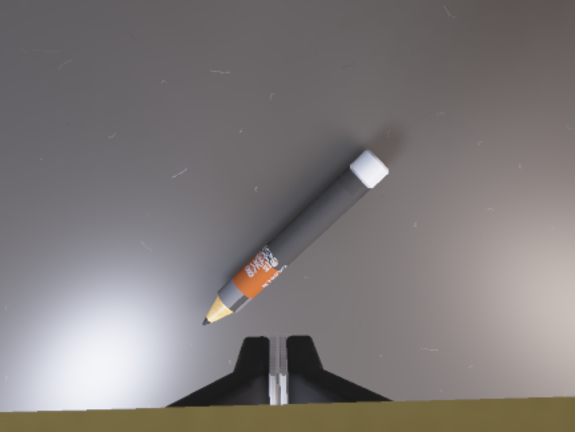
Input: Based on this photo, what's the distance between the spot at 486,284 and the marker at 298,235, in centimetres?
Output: roughly 9.8 cm
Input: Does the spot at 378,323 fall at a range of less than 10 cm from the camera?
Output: no
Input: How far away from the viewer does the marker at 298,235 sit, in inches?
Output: roughly 8.0 in
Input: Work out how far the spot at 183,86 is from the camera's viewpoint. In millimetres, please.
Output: roughly 201 mm
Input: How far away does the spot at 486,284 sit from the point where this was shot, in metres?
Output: roughly 0.226 m
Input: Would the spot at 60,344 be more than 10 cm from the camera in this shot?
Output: yes
